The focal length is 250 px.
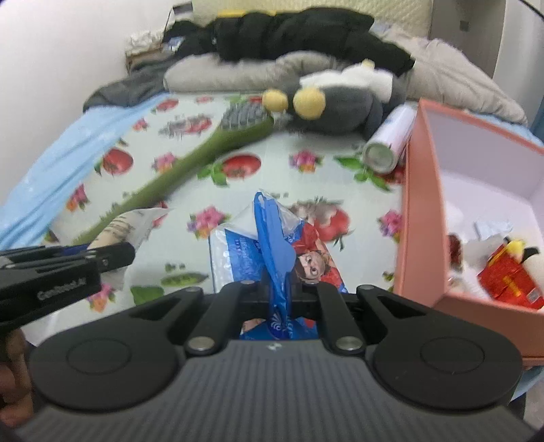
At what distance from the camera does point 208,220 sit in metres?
0.33

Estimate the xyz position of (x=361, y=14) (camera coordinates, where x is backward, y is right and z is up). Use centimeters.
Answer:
(-72.7, 33.2, 76.6)

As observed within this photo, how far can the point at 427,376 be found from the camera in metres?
0.04

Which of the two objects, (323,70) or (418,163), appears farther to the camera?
(323,70)

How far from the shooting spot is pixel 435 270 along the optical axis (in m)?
0.15

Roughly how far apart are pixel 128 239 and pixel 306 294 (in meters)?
0.16

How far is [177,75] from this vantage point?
0.67 m

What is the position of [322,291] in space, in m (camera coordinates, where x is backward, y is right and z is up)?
(-0.088, 0.017, -0.030)

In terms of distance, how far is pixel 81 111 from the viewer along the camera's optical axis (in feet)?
3.71

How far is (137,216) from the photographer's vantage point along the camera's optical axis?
0.19m

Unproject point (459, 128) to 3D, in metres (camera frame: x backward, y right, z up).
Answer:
(-0.321, 0.303, 0.134)

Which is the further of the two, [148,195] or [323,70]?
[323,70]

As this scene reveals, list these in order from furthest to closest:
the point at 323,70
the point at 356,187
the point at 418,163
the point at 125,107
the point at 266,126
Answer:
the point at 125,107, the point at 323,70, the point at 266,126, the point at 356,187, the point at 418,163

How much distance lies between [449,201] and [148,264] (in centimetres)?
44.3

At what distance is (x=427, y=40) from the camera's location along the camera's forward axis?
2.883 ft

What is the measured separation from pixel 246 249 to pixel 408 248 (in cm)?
17.1

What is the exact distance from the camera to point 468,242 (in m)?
0.25

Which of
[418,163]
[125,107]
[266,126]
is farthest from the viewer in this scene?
[125,107]

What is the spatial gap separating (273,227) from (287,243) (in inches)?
0.51

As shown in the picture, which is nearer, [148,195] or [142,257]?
[142,257]

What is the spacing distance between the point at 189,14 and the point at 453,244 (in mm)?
2250

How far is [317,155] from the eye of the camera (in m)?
0.42

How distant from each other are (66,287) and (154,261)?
197 millimetres
